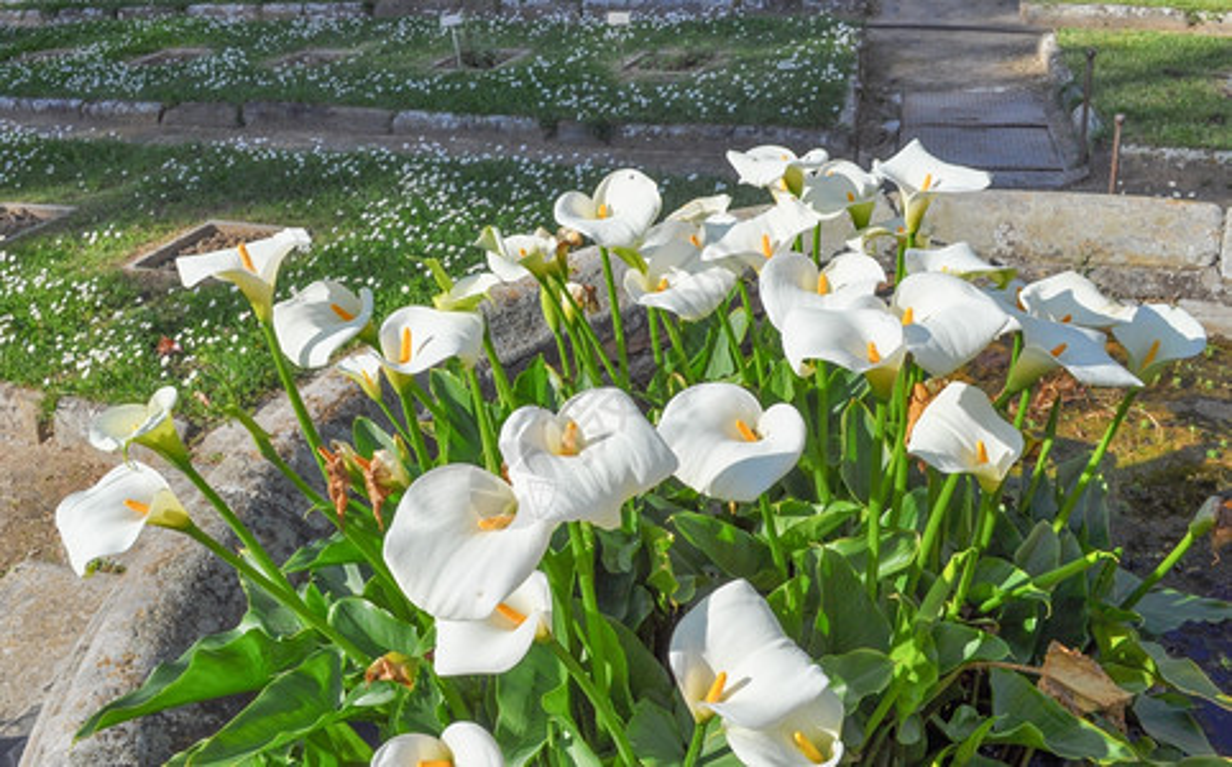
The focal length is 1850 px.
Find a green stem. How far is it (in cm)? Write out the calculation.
Pixel: (277, 594)
Edge pixels: (185, 527), (366, 660)
Apparent size = sqrt((366 - 185)**2 + (660 - 527)**2) = 225 px
Actual size ~ 17.9 cm
Depth = focal length * actual size / apparent size = 1850 * 17.9 / 225 = 147.2 cm
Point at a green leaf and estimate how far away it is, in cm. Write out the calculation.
Pixel: (208, 673)
Edge pixels: (77, 732), (315, 635)
Apparent size = sqrt((315 - 77)**2 + (732 - 635)**2) = 257 px
Actual size ~ 20.8 cm
Depth = focal length * actual size / apparent size = 1850 * 20.8 / 257 = 149.7 cm
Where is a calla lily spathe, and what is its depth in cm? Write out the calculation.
Pixel: (584, 456)
Edge pixels: (507, 461), (673, 453)
Apparent size = sqrt((673 - 507)**2 + (461 - 453)**2) = 166 px
Actual size ~ 11.1 cm
Depth = focal length * actual size / apparent size = 1850 * 11.1 / 166 = 123.7 cm
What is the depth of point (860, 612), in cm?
148.5
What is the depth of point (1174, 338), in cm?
151.7
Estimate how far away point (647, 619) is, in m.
1.662
